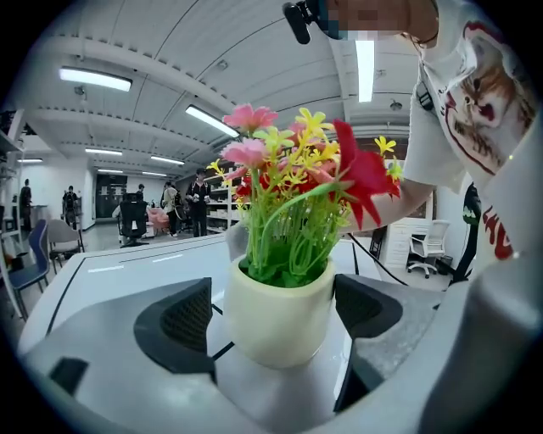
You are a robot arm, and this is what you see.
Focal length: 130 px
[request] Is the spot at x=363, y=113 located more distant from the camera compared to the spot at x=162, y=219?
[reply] No
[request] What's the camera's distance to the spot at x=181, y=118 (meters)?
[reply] 2.2 m
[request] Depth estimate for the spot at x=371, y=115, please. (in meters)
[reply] 1.9 m
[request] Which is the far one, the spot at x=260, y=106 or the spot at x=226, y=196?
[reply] The spot at x=226, y=196
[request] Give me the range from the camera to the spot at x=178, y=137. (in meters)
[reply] 2.9 m
